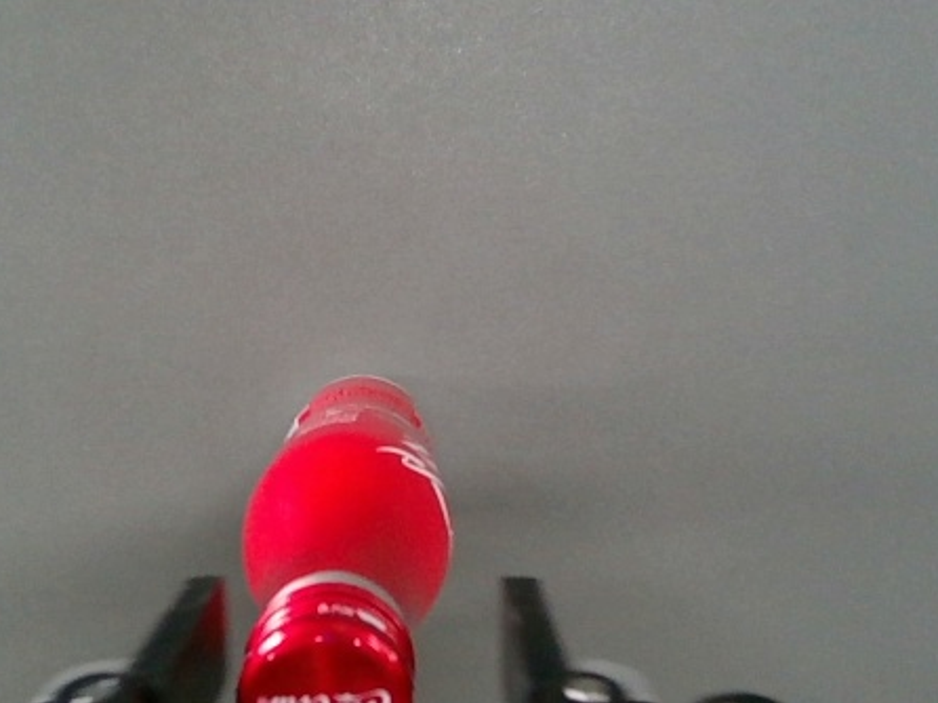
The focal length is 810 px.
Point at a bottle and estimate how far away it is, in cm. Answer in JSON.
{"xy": [348, 533], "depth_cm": 14.9}
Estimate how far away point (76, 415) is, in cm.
30.3
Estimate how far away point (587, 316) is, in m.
0.31
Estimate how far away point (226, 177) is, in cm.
29.8
